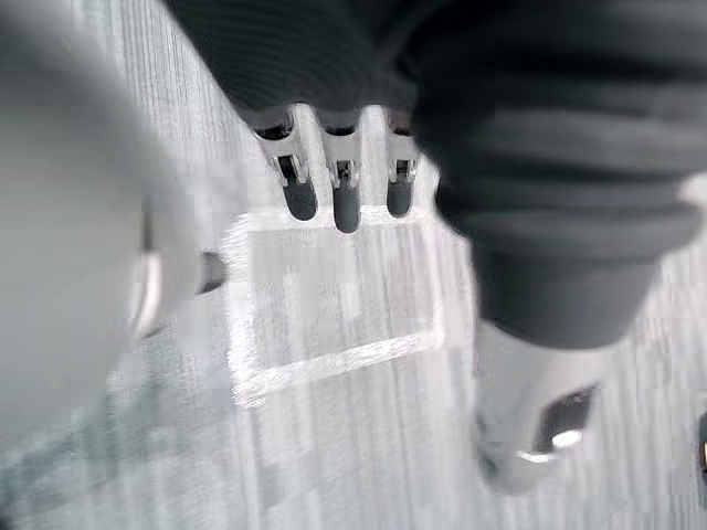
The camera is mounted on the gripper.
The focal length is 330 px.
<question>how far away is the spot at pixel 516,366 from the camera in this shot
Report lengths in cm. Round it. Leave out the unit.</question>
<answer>7</answer>
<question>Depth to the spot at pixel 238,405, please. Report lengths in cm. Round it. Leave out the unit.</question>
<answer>51</answer>
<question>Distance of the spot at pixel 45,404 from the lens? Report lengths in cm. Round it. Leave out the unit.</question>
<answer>15</answer>
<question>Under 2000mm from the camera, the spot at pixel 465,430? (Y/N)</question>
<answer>Y</answer>
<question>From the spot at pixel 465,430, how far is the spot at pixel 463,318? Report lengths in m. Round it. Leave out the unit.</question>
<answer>0.24</answer>
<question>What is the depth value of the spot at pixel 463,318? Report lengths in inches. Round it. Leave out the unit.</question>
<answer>29</answer>
